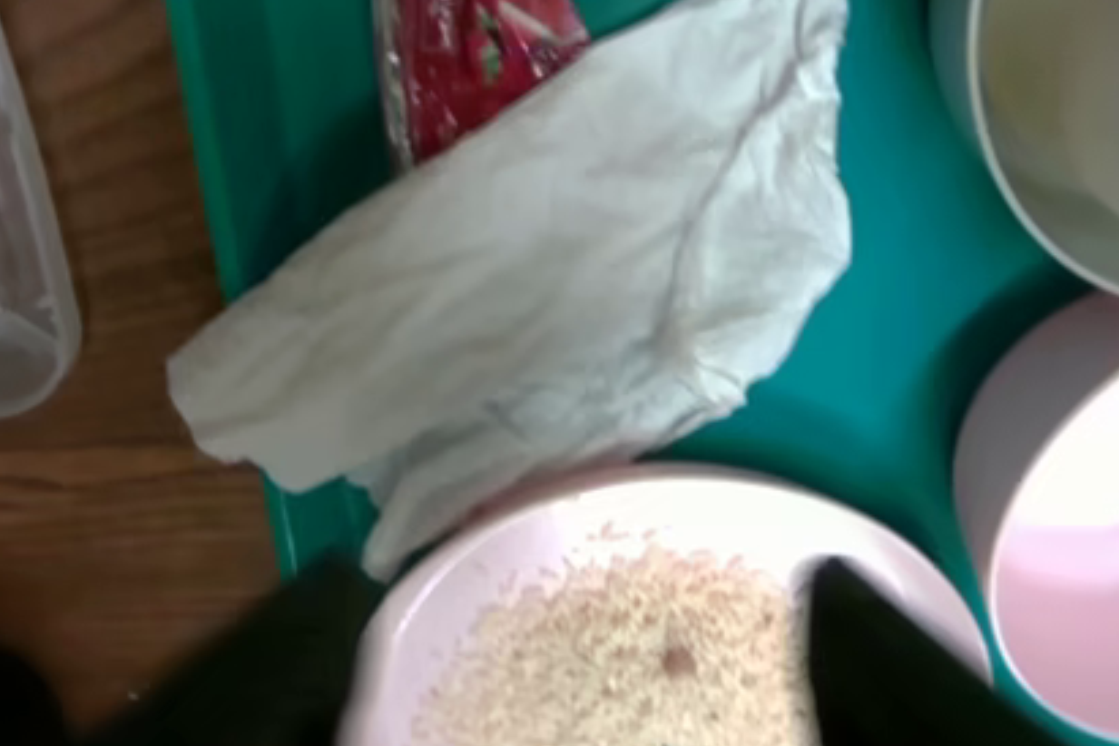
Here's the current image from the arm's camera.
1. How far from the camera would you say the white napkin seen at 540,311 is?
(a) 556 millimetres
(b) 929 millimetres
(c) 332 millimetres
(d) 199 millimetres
d
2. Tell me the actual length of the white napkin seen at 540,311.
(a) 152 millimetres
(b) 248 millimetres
a
